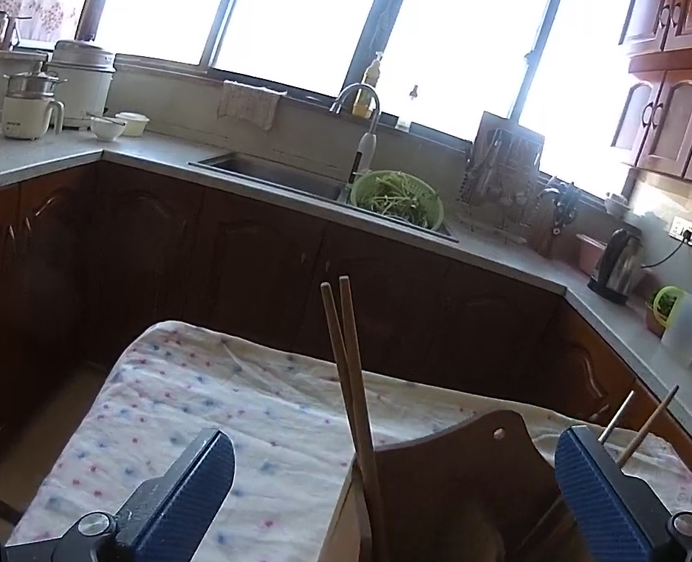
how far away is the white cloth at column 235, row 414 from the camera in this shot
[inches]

Approximately 17 in.

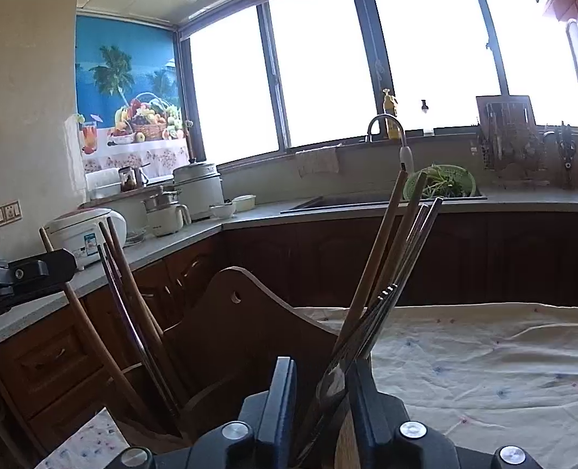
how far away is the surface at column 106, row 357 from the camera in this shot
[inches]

Approximately 7 in.

